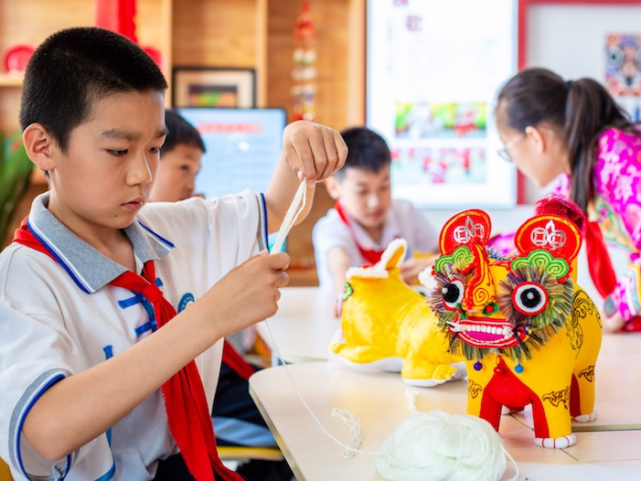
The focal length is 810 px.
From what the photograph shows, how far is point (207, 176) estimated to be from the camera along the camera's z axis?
3.28 m

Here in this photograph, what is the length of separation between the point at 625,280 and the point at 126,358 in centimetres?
113

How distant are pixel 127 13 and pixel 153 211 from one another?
2.24 m

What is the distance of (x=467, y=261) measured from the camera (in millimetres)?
888

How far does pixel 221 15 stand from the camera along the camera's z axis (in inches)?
138

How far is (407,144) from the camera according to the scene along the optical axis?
3672 millimetres

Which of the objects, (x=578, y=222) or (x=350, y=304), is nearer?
(x=578, y=222)

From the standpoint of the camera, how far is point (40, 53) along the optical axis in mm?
1037

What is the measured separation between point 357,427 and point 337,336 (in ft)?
1.48

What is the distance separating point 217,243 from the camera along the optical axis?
1.28 meters

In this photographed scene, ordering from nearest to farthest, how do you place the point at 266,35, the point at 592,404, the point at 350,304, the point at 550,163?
1. the point at 592,404
2. the point at 350,304
3. the point at 550,163
4. the point at 266,35

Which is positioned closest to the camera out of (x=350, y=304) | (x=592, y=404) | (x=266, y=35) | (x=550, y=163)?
(x=592, y=404)

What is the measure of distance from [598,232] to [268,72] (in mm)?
2094

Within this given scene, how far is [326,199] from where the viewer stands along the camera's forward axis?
3603 millimetres

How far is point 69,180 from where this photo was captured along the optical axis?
1013mm

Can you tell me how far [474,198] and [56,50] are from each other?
9.43ft

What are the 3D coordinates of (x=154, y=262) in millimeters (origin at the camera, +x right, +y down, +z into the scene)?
(-237, 32, 1152)

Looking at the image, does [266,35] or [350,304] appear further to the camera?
[266,35]

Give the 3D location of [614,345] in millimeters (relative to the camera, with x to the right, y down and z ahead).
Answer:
(526, 187, 1457)

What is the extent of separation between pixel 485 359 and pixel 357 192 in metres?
1.42

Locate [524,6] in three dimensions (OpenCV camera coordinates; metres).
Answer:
(0.91, -1.05, 3.63)

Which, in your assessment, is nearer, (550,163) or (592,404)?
(592,404)

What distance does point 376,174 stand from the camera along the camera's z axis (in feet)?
7.51
